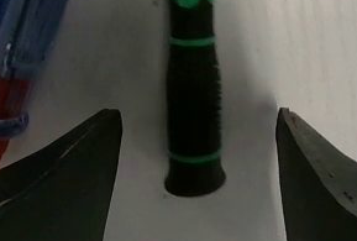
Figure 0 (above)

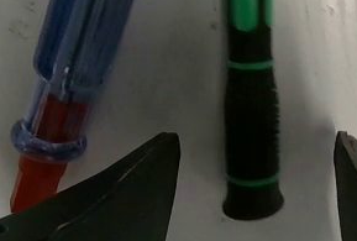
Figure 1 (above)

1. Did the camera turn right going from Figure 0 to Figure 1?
No.
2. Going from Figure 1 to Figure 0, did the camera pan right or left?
Right.
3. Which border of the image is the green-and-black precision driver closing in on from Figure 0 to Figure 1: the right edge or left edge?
Right edge.
